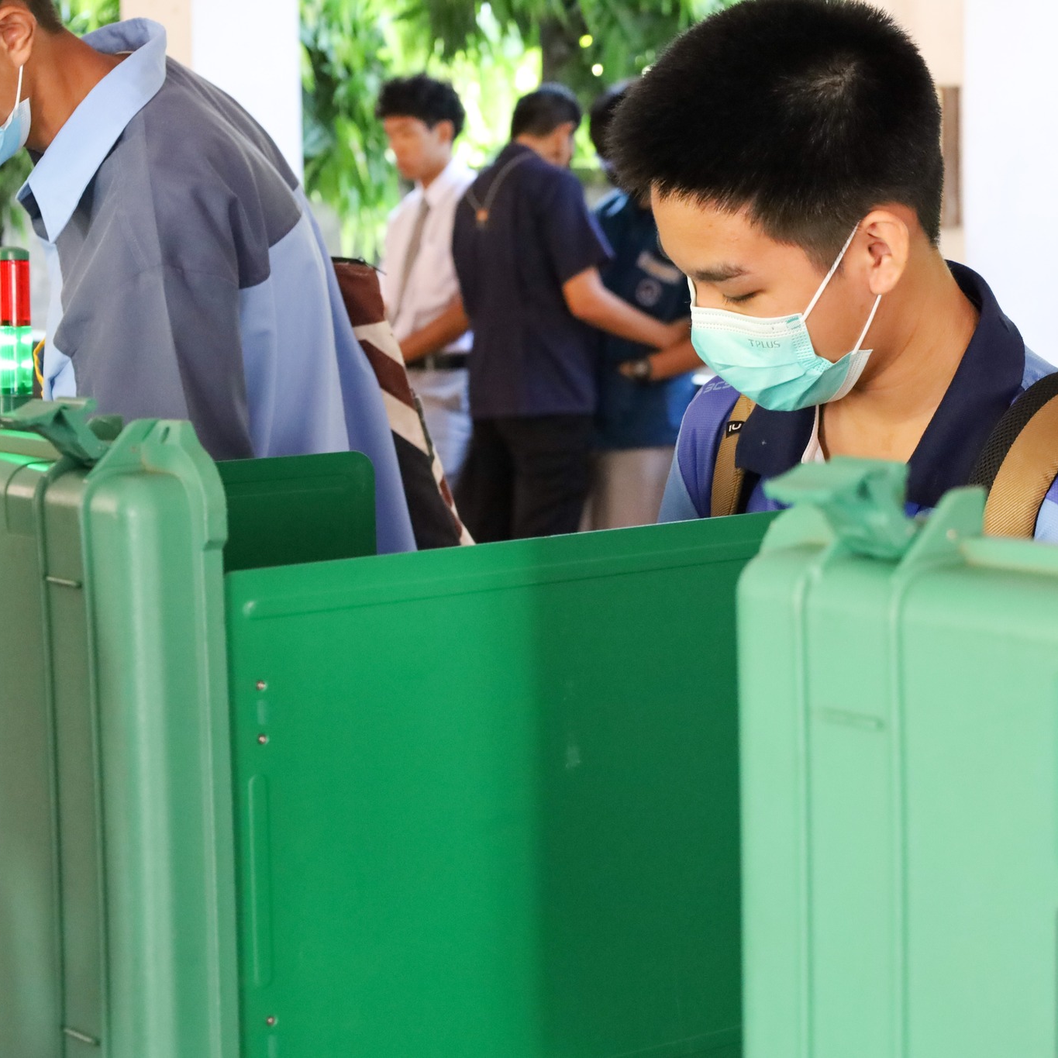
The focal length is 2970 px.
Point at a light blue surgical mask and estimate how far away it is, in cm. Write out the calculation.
Location: (778, 353)
Edge pixels: (690, 342), (865, 363)
Apparent size = sqrt((865 - 690)^2 + (363 - 342)^2) = 176 px
Actual size ≈ 12.1 cm
Distance = focal length * actual size / apparent size = 2970 * 12.1 / 176 = 204.2 cm
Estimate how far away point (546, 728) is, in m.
1.811
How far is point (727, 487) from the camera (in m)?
2.195
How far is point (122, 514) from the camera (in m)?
1.650
